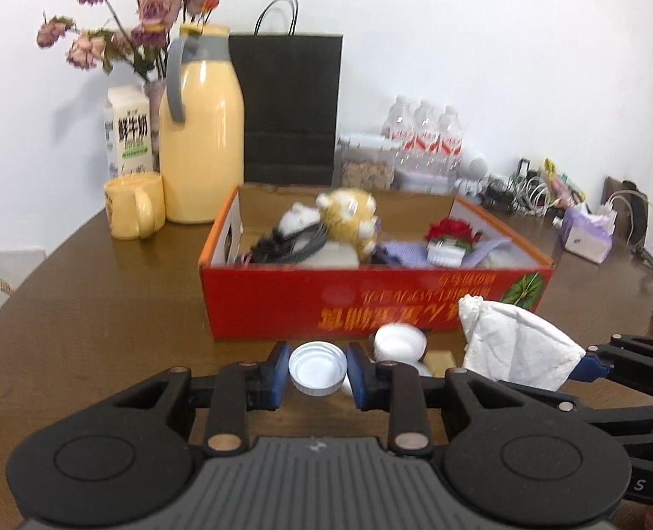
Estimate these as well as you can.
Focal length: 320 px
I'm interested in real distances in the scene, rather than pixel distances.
<question>Estimate the distance that separates point (516, 302) and point (67, 393).</question>
<answer>The 3D distance between point (516, 302) and point (67, 393) comes to 403 millimetres.</answer>
<question>Please report the distance between the lens and point (251, 141).</question>
<answer>From the lens, point (251, 141) is about 557 millimetres away.</answer>
<question>Range to point (516, 302)?</question>
<answer>The distance from the camera to point (516, 302) is 275 millimetres.</answer>
<question>Point (522, 191) or point (491, 316), which one's closer?</question>
<answer>Between point (491, 316) and point (522, 191), the one more in the foreground is point (491, 316).</answer>
<question>What's the camera's distance to point (374, 115)?</question>
<answer>Point (374, 115) has a depth from the camera of 666 millimetres.</answer>
<question>distance from camera to point (309, 328)?</question>
<answer>Seen from the camera, point (309, 328) lies at a depth of 249 millimetres.</answer>
